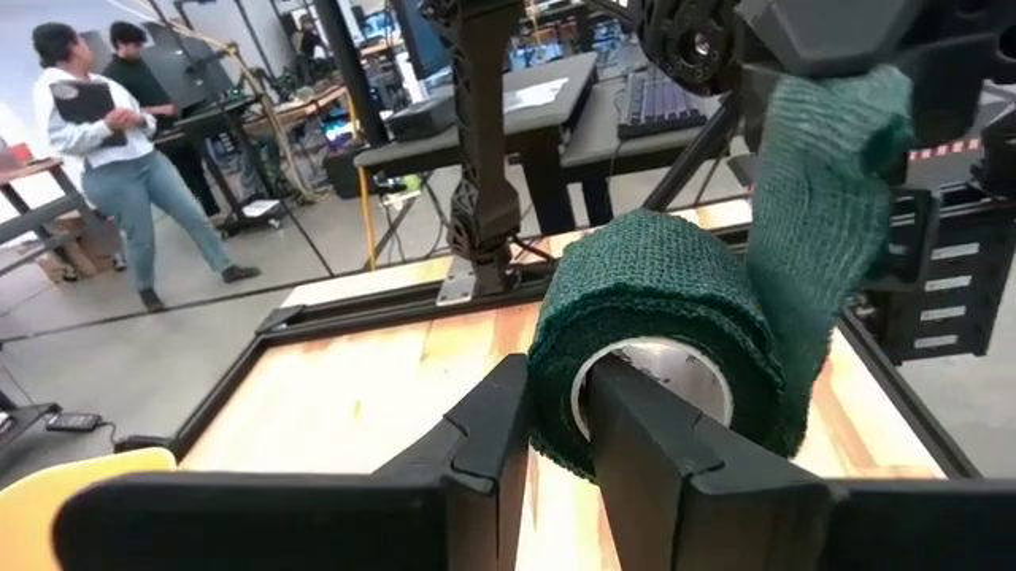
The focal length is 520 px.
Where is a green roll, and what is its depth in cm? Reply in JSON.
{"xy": [654, 291], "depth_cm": 9.3}
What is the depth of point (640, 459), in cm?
7.4
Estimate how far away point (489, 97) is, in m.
0.509
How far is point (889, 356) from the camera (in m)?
0.650
